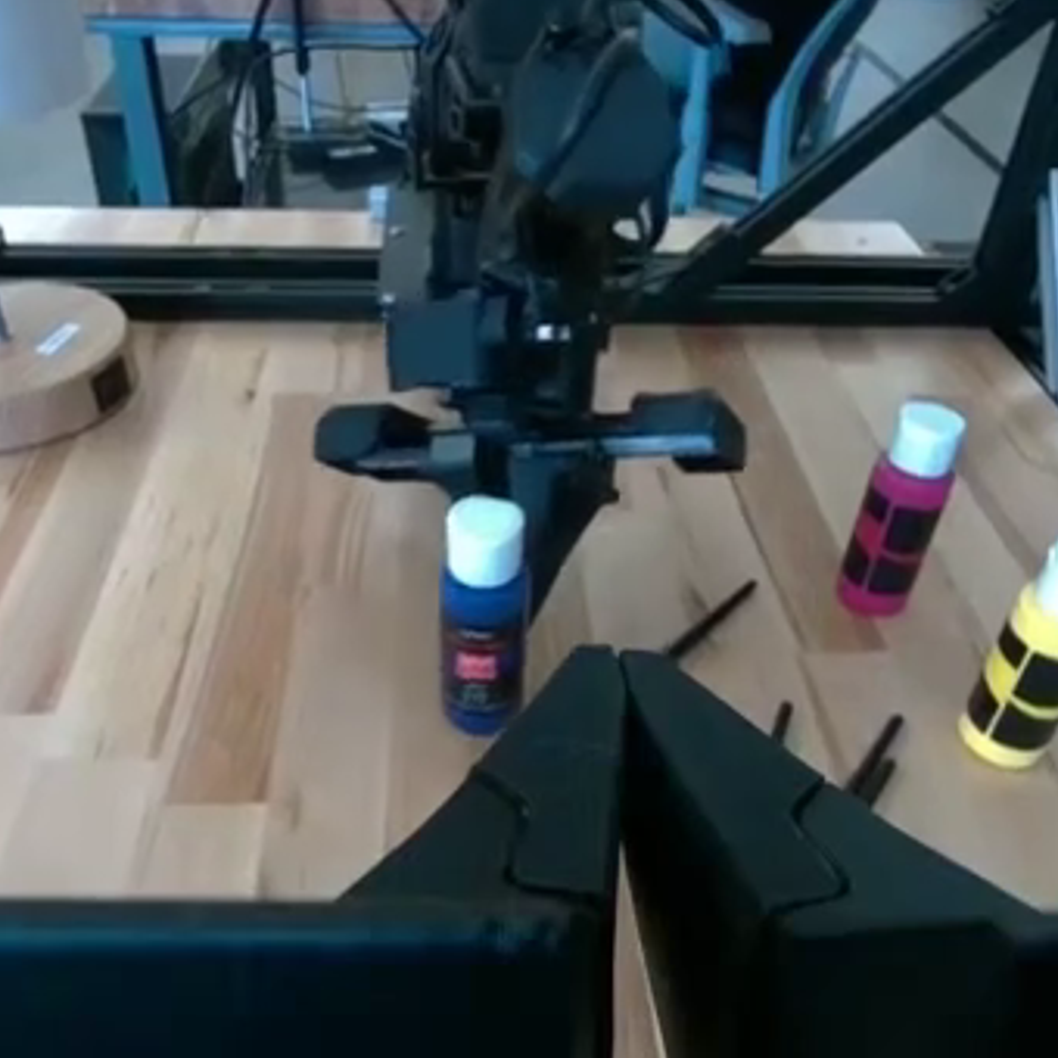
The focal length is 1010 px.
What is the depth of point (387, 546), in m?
0.492
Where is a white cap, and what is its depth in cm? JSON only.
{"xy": [480, 524], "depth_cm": 35.1}
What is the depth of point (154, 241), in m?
0.733
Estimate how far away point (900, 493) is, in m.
0.426
